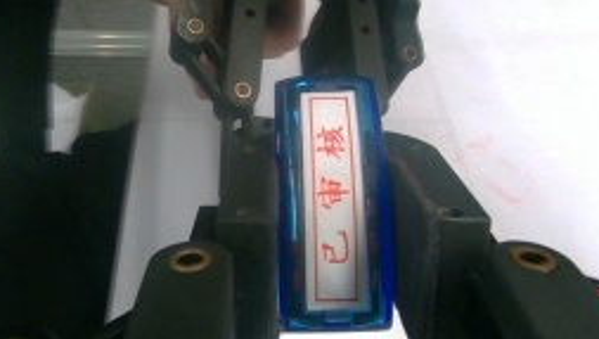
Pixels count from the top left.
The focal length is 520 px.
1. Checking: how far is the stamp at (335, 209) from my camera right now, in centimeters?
Maybe 8.9 centimeters.
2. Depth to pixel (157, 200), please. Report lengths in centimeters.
Roughly 28.4 centimeters.
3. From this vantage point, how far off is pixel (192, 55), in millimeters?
Its depth is about 147 millimeters.
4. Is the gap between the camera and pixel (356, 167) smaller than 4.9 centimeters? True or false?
false
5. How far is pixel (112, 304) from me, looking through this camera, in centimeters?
24.5 centimeters or so.
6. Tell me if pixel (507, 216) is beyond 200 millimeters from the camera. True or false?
true
